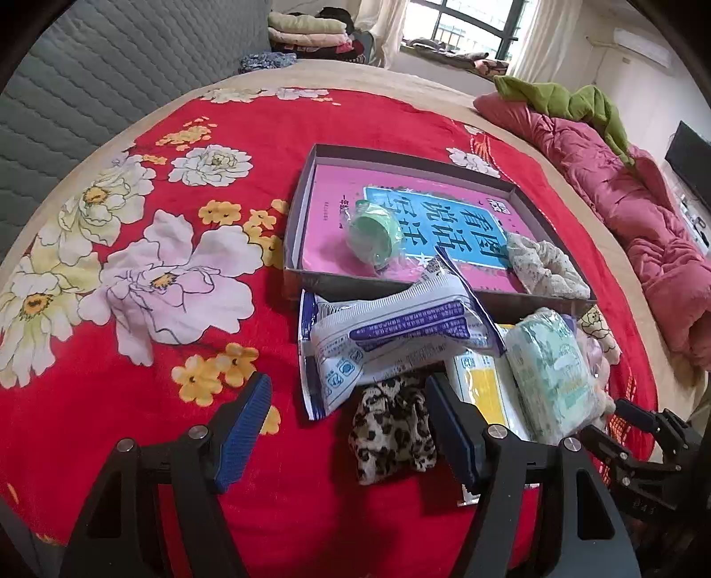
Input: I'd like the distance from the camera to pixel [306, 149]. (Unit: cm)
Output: 32.7 cm
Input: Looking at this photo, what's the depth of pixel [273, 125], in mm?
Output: 360 mm
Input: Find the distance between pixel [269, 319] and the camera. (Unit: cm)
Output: 17.2 cm
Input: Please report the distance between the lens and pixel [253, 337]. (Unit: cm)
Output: 15.7 cm
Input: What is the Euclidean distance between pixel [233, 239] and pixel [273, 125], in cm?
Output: 28.2 cm
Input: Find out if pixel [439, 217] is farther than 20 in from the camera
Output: no
